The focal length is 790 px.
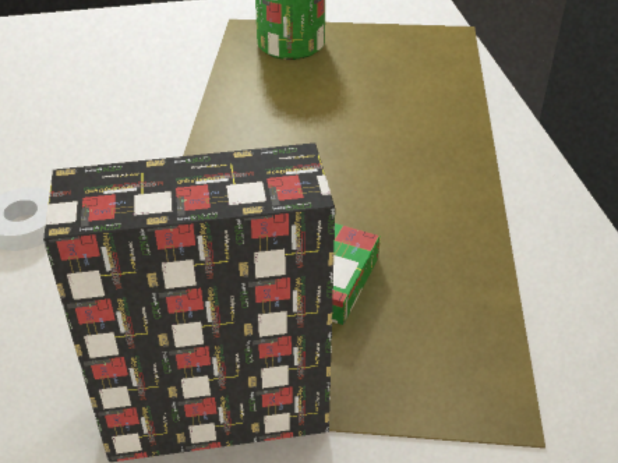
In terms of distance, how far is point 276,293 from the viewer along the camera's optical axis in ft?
1.560

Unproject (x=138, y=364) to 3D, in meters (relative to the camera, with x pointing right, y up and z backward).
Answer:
(-0.107, -0.084, -0.498)

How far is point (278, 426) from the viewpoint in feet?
1.858

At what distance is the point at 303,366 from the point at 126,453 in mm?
146

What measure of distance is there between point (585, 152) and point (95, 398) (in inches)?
37.64

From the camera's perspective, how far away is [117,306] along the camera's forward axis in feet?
1.510

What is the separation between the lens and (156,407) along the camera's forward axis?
1.738ft

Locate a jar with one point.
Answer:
[290, 3]

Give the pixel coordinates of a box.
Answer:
(198, 296)

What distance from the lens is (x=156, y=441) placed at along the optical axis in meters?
0.555

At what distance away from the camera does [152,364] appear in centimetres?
50.0

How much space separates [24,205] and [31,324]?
0.147 meters

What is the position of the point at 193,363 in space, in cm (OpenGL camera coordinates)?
(-7.4, -8.4, -50.5)

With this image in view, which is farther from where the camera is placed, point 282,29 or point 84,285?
point 282,29

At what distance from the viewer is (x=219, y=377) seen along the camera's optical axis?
519mm

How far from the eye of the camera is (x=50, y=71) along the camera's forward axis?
96.6 cm

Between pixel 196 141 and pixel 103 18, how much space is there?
0.334 meters
